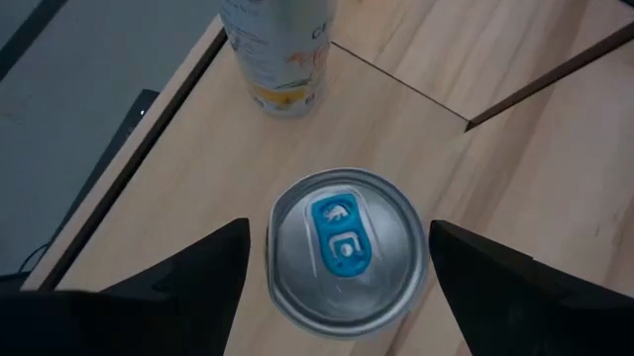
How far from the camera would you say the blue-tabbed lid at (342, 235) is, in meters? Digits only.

0.097

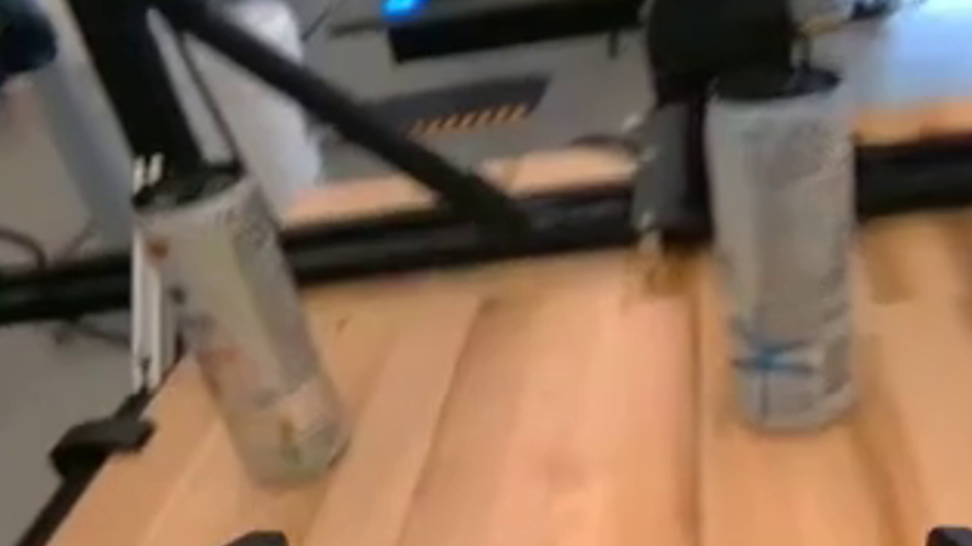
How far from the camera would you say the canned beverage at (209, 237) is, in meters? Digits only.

0.440

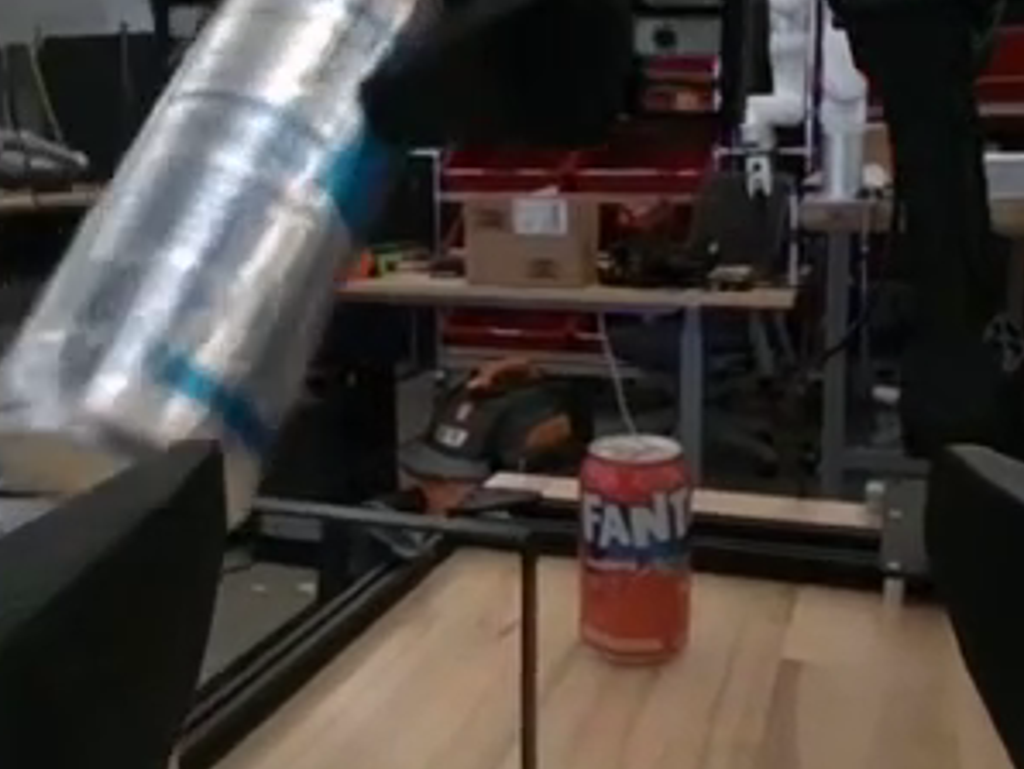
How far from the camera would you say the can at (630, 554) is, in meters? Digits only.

0.630

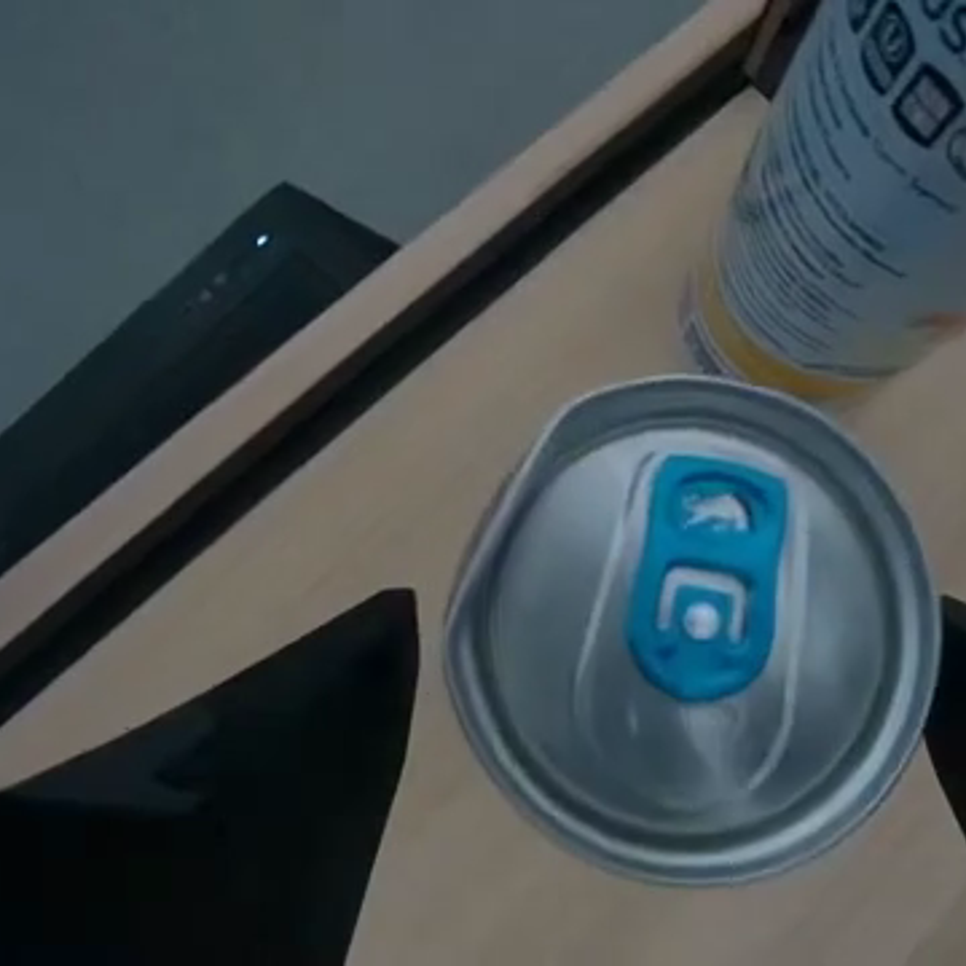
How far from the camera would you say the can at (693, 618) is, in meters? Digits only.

0.085

